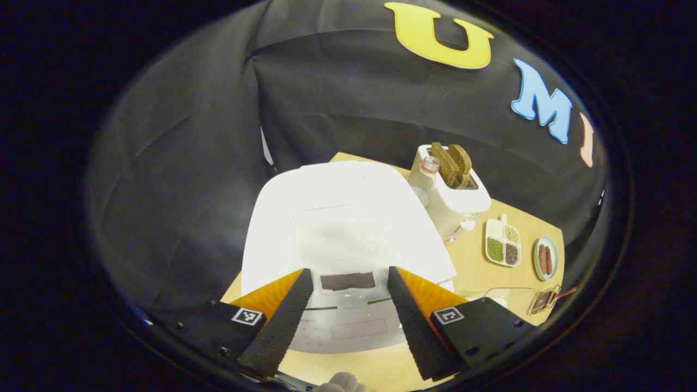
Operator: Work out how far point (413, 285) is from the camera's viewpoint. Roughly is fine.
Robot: Its depth is about 4in.
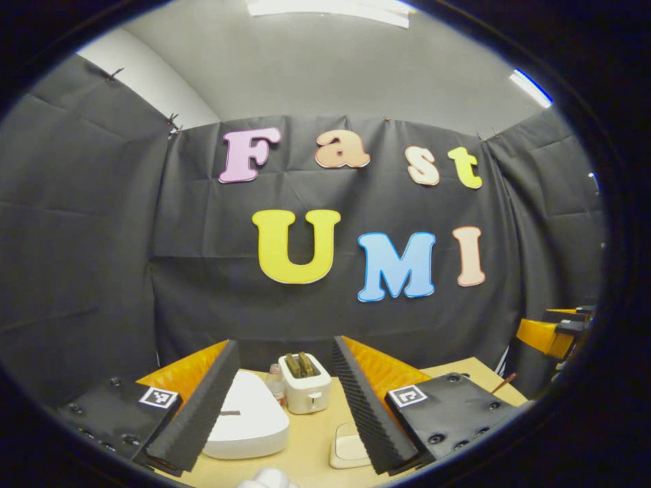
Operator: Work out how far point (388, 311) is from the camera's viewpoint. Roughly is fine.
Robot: Its depth is about 33in.
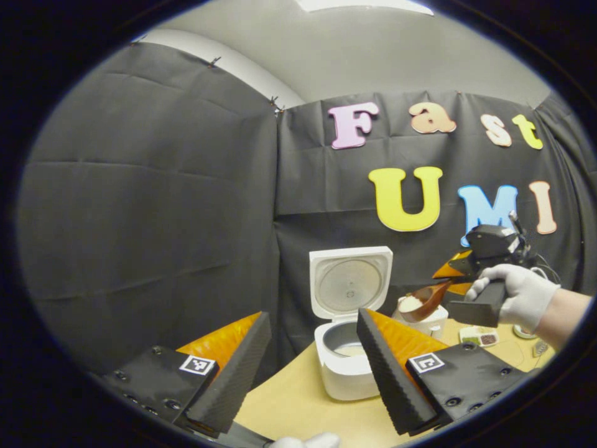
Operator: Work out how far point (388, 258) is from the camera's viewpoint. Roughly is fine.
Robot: Its depth is about 21in.
